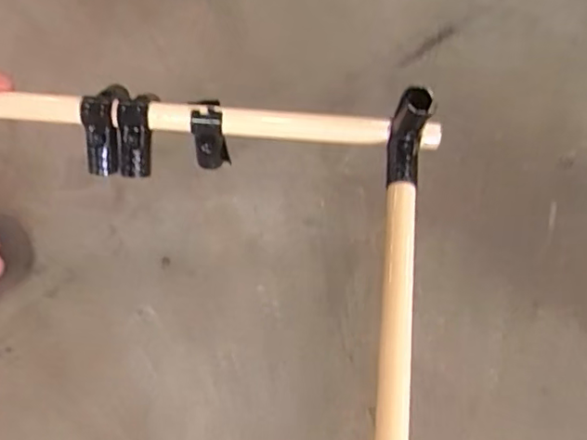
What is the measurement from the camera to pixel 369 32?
2.685 ft

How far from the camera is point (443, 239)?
0.69 m

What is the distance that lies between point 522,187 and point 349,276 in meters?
0.25

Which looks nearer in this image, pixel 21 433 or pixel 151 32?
pixel 21 433

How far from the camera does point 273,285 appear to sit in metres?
0.66

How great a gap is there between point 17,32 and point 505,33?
710 millimetres

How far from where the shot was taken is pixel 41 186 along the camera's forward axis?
711 mm

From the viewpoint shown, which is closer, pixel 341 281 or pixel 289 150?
pixel 341 281

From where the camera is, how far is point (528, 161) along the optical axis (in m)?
0.74

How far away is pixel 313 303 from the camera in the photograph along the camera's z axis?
0.65 metres

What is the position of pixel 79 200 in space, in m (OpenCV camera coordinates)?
(-0.258, -0.024, 0.700)

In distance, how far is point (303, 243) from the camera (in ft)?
2.25

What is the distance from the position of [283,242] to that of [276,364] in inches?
5.69

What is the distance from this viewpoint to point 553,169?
29.04 inches

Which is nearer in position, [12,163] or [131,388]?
[131,388]

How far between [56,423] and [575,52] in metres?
0.81

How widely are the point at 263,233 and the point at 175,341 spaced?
16.1 centimetres

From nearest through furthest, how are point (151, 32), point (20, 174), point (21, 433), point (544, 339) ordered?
point (21, 433), point (544, 339), point (20, 174), point (151, 32)

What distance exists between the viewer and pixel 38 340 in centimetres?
62.6

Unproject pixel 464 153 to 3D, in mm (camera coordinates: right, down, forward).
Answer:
(219, -85, 741)

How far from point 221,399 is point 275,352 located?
0.07 metres

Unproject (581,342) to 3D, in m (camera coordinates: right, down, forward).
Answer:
(0.325, 0.139, 0.652)

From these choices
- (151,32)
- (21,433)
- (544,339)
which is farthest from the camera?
(151,32)
